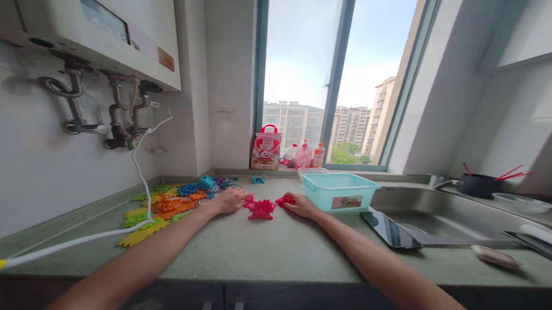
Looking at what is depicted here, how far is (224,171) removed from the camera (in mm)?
863

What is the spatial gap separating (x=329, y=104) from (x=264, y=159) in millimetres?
584

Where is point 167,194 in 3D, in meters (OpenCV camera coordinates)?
(-0.417, 0.200, 0.541)

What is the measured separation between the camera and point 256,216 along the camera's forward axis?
44.1 cm

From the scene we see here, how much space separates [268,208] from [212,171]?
53.3 cm

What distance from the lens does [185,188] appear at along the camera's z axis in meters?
0.573

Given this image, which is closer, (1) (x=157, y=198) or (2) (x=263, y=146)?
(1) (x=157, y=198)

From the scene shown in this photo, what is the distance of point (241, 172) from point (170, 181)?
0.356 meters

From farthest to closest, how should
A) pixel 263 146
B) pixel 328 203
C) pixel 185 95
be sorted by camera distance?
pixel 263 146 > pixel 185 95 > pixel 328 203

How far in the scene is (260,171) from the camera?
0.856m

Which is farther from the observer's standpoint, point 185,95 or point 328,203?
point 185,95

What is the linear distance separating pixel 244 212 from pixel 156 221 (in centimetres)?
24.4

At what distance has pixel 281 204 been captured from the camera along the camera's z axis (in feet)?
1.746

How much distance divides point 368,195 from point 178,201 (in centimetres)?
66.8

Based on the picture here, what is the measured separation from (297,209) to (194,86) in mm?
732

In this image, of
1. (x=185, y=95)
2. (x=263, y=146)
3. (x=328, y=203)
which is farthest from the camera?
(x=263, y=146)

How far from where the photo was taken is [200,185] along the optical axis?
0.614 meters

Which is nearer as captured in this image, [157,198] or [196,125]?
[157,198]

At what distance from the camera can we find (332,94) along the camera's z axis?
86.6 cm

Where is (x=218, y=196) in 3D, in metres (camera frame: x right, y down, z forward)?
(-0.192, 0.183, 0.477)

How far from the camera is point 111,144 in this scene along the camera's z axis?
1.432 ft

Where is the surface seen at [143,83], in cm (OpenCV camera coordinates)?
(-41.8, -29.8, 44.1)

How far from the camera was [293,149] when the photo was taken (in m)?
0.952
